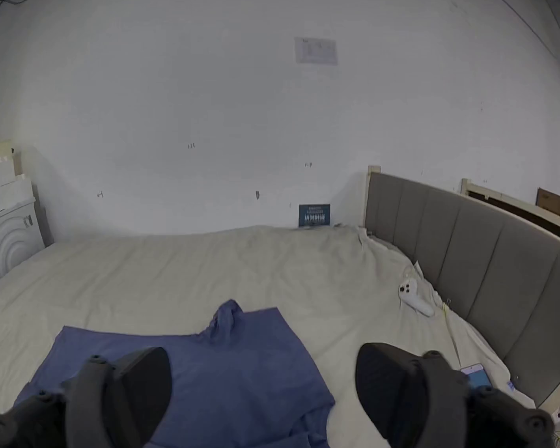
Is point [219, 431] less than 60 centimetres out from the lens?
Yes.
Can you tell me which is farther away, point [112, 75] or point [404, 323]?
Point [112, 75].
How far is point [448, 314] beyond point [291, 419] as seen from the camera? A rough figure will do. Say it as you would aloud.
Eighteen centimetres.
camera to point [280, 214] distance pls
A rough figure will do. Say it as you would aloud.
One hundred twenty-four centimetres.
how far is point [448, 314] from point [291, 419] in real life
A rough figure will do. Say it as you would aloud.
Forty-seven centimetres.
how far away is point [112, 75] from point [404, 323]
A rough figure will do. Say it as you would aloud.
One hundred seventy-four centimetres.
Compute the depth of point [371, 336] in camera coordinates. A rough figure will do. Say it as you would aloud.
Forty-five centimetres.
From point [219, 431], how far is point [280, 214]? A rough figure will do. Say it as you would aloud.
One hundred seven centimetres.
